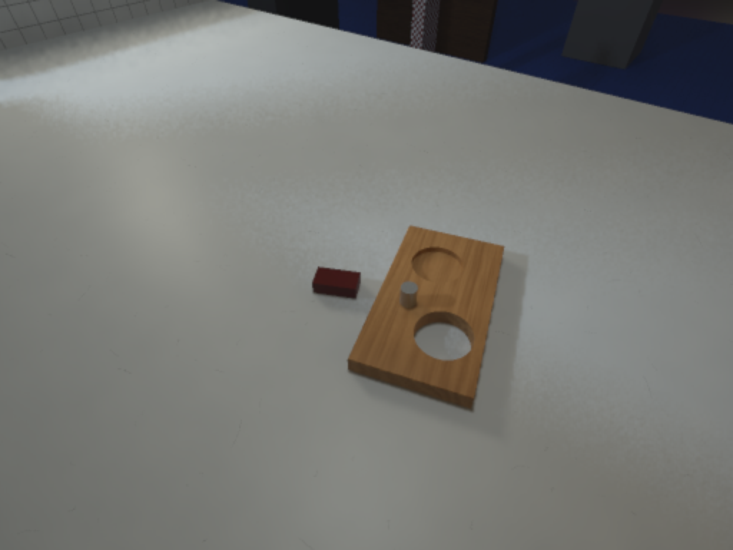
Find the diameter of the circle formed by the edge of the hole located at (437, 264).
about 4.5 centimetres

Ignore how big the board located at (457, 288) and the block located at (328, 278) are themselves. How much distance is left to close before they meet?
about 1.9 centimetres

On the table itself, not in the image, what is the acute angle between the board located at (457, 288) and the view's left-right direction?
about 70 deg

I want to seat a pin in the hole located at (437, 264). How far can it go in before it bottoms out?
about 0.5 centimetres

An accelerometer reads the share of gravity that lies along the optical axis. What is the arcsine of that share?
about 45 deg

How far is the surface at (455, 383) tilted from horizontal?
about 1 deg

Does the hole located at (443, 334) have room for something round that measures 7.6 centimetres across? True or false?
false

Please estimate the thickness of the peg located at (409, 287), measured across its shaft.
about 1.3 centimetres

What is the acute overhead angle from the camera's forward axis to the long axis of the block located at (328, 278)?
about 79 deg

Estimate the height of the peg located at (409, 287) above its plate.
about 1.6 centimetres

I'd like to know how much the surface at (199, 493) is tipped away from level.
about 0 deg

